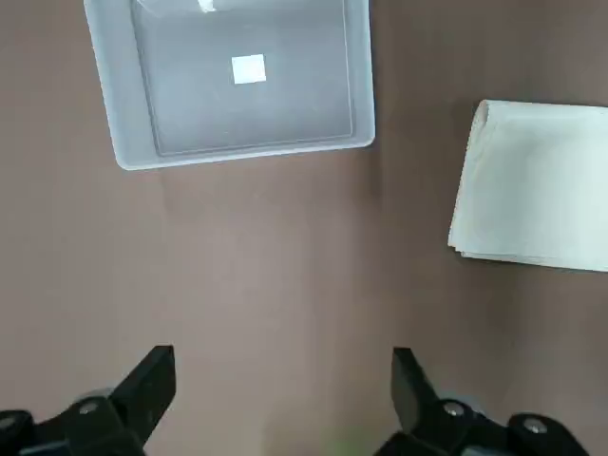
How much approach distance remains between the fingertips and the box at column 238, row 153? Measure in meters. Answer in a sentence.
For the fingertips to be even with the box at column 238, row 153, the arm must advance 0.343m.
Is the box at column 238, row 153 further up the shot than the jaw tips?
Yes.
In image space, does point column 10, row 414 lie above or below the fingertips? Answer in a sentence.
Point column 10, row 414 appears below the fingertips in the photo.
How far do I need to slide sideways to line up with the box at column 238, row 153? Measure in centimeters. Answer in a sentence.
The lateral move that lines the hand up with the box at column 238, row 153 is 8.5cm to the left.
